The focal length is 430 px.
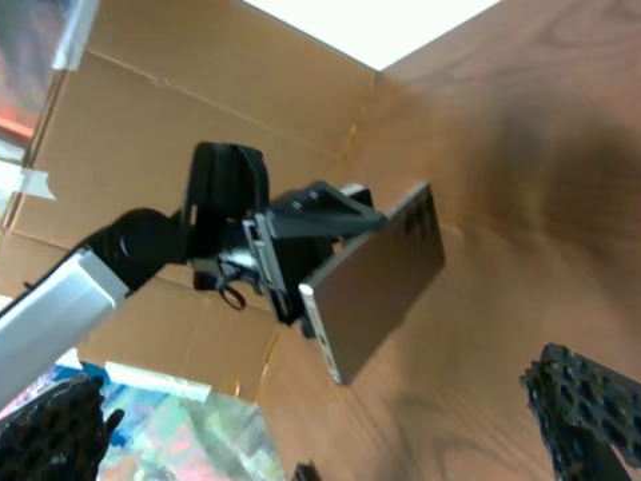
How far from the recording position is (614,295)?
33.0cm

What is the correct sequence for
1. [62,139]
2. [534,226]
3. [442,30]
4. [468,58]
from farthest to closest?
[62,139] > [442,30] > [468,58] > [534,226]

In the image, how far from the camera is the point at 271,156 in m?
0.929

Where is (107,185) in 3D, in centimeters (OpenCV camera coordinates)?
(-42.5, -11.0, 84.0)

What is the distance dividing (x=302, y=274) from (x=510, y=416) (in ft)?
0.708

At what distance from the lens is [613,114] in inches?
15.13

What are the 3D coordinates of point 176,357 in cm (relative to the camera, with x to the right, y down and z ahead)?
(-31.5, 25.6, 93.3)

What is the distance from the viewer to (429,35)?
77.0cm

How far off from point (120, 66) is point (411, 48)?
56.5 centimetres

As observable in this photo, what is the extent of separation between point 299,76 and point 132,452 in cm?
89.7

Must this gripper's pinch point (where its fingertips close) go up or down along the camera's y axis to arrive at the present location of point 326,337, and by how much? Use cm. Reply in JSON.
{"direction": "down", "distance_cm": 2.2}

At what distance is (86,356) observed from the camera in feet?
2.861

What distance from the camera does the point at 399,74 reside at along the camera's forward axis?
2.816 ft

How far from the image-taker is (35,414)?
7.2cm

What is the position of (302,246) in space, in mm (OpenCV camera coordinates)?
(-15, 5, 347)

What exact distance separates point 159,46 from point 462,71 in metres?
0.577

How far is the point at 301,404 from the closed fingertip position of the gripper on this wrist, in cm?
70.3

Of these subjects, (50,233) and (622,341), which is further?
(50,233)

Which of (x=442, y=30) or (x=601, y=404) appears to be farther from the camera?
(x=442, y=30)

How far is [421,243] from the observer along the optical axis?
333mm

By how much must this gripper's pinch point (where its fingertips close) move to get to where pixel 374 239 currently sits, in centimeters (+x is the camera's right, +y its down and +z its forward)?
(4.0, -3.5, 19.2)

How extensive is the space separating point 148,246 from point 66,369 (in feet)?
2.248

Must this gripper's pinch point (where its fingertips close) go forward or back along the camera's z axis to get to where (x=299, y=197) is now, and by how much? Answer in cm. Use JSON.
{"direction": "forward", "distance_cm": 23.2}

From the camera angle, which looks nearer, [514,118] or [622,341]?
[622,341]

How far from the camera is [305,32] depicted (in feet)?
3.017

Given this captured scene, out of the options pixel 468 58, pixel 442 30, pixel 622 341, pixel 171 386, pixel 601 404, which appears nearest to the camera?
pixel 601 404

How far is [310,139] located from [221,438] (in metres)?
0.714
